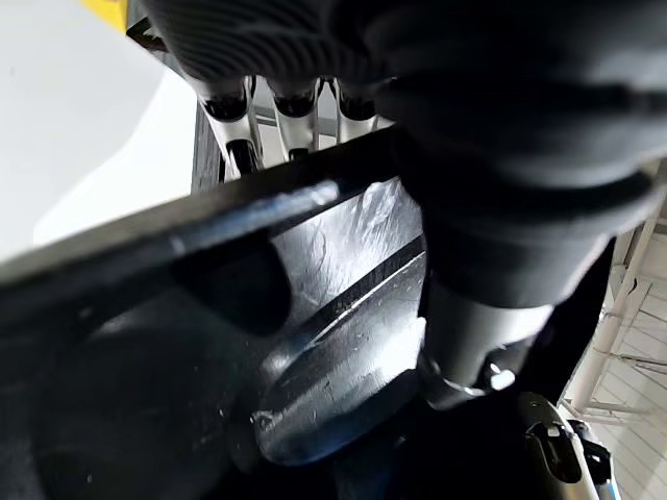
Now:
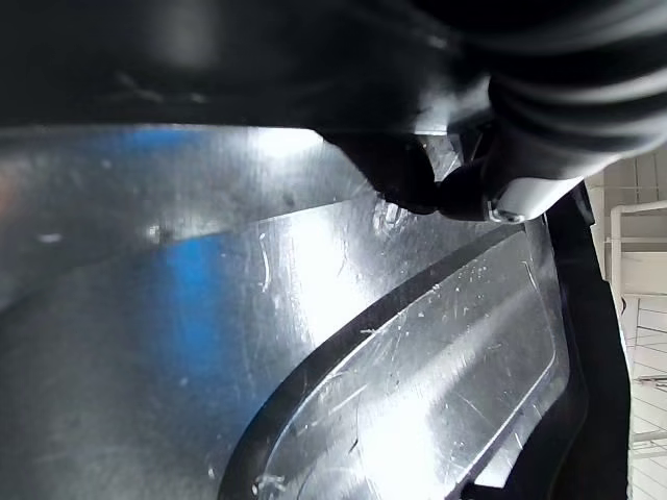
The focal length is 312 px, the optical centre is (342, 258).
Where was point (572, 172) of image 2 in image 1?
moved
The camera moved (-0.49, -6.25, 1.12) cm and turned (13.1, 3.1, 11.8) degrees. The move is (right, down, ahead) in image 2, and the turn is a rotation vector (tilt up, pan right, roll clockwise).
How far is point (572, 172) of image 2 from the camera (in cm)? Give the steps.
In image 1: it moved, so can't triangulate
Depth by eye: about 6.4 cm
